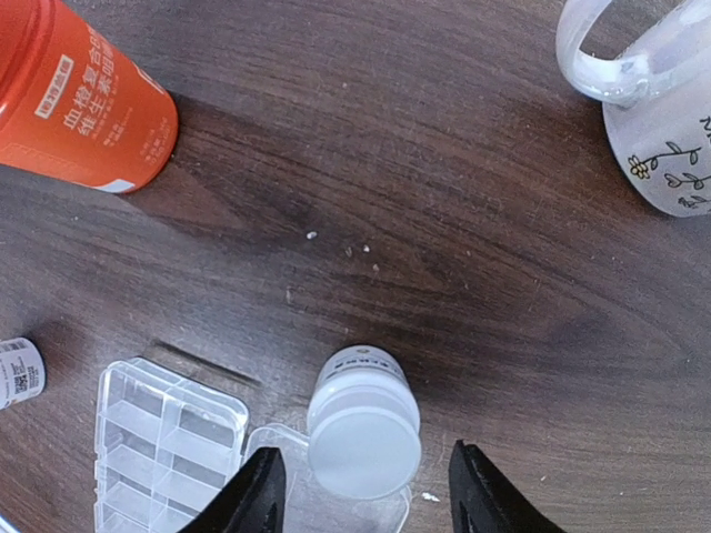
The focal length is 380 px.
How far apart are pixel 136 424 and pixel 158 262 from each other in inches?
2.92

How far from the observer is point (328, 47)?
144mm

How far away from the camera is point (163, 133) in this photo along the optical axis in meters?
0.13

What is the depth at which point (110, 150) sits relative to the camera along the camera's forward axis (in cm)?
10.6

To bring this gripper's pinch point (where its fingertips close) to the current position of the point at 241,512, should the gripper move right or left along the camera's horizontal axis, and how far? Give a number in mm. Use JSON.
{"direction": "left", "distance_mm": 26}

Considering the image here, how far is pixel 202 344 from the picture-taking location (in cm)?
14.4

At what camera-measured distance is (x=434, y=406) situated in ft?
0.47

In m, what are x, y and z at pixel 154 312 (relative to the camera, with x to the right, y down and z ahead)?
(-0.088, 0.021, 0.144)

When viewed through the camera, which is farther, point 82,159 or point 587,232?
point 587,232

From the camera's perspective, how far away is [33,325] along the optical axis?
144mm

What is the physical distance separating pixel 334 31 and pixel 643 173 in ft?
0.48

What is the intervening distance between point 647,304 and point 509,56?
0.435 ft

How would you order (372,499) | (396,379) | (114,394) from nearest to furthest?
(372,499)
(396,379)
(114,394)

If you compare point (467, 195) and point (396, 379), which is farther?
point (467, 195)

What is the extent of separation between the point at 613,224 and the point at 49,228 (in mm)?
271

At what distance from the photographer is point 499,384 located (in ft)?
0.47

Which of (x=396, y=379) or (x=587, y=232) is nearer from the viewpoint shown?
(x=396, y=379)

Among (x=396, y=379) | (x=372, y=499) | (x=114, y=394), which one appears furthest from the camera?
(x=114, y=394)

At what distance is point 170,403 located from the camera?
137mm

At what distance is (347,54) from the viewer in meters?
0.14

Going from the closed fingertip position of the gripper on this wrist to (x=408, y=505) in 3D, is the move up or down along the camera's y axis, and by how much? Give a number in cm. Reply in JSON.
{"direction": "down", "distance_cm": 5.3}

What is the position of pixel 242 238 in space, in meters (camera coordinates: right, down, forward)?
(-0.047, -0.010, 0.144)

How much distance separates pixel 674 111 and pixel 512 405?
133mm

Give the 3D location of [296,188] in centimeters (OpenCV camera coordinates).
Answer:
(-2.5, -2.9, 14.4)

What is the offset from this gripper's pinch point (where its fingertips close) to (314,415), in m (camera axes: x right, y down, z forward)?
(-0.014, -0.014, 0.003)

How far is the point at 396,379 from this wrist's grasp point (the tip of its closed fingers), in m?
0.03

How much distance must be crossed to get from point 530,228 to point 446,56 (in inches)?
3.23
